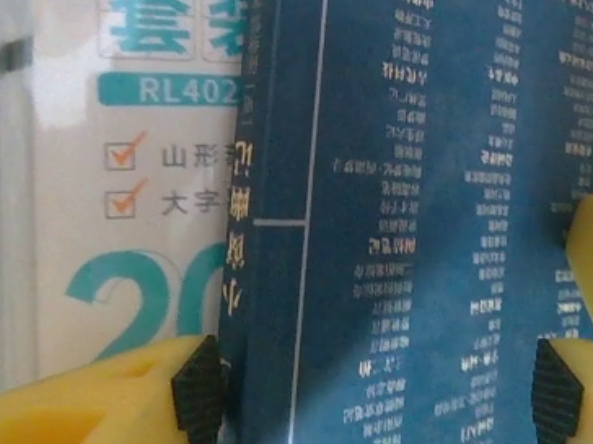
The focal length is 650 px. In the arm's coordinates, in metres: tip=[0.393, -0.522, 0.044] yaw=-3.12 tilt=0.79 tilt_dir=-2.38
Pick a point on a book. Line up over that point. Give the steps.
Book: pixel (452, 148)
Where the gripper would land: (325, 345)
Error right in the picture ~ 0.029 m
Error up in the picture ~ 0.032 m
Picture right, in the arm's axes = (cos(yaw), sin(yaw)) = (cos(-3.12), sin(-3.12)) = (-1.000, -0.022)
Picture up, in the arm's axes = (-sin(yaw), cos(yaw)) = (0.022, -1.000)
Move = error right * picture right + error up * picture up = 0.029 * (-1.000, -0.022) + 0.032 * (0.022, -1.000) = (-0.028, -0.033) m
Target = tip + move = (0.393, -0.522) + (-0.028, -0.033) = (0.365, -0.555) m
Length of the move = sqrt((-0.028)**2 + (-0.033)**2) = 0.043 m
Lined up already (within 0.02 m)? 0.043 >= 0.02, so no
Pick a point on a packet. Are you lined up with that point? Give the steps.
Packet: pixel (127, 65)
Where the gripper would land: (325, 345)
Error right in the picture ~ -0.028 m
Error up in the picture ~ 0.046 m
Picture right, in the arm's axes = (cos(yaw), sin(yaw)) = (cos(-3.12), sin(-3.12)) = (-1.000, -0.022)
Picture up, in the arm's axes = (-sin(yaw), cos(yaw)) = (0.022, -1.000)
Move = error right * picture right + error up * picture up = -0.028 * (-1.000, -0.022) + 0.046 * (0.022, -1.000) = (0.029, -0.045) m
Target = tip + move = (0.393, -0.522) + (0.029, -0.045) = (0.422, -0.567) m
Length of the move = sqrt(0.029**2 + (-0.045)**2) = 0.054 m
Lined up (within 0.02 m)? 0.054 >= 0.02, so no
